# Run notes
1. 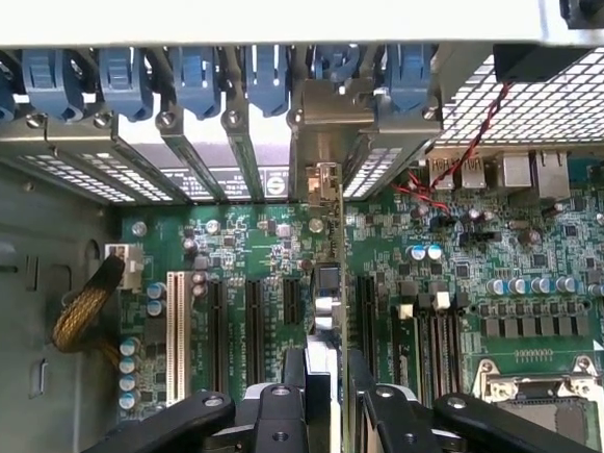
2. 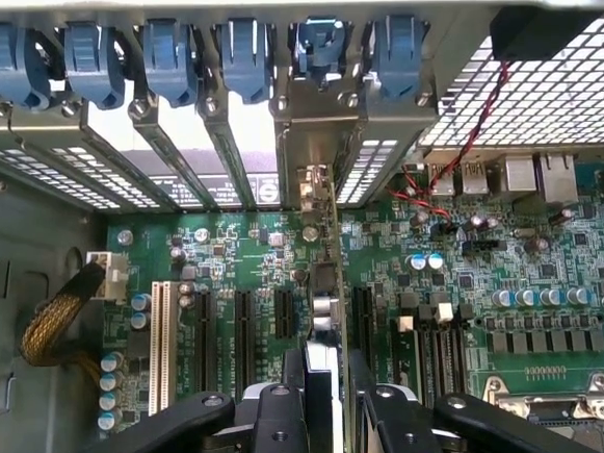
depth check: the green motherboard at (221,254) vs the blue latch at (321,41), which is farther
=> the green motherboard
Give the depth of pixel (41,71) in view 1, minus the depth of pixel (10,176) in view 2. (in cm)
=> -4.4 centimetres
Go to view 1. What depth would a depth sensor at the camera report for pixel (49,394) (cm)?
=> approximately 16.7 centimetres
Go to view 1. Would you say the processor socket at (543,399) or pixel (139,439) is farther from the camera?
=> the processor socket at (543,399)
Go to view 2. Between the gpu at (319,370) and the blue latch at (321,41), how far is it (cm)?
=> approximately 9.5 centimetres
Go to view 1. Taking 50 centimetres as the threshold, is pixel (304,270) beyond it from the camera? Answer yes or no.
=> no
